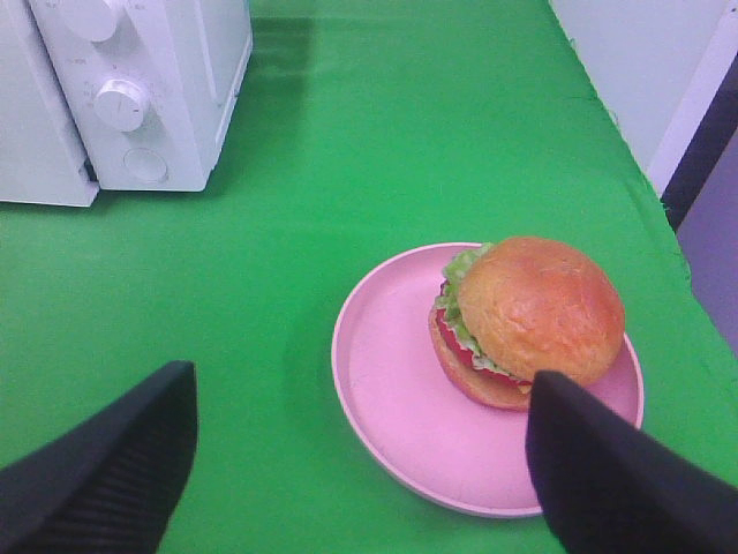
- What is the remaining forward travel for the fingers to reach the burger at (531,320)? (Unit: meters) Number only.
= 0.190
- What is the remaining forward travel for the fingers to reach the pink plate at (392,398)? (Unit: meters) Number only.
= 0.221
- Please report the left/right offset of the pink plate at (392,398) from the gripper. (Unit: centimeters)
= 2.0 to the right
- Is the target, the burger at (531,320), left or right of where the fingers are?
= right
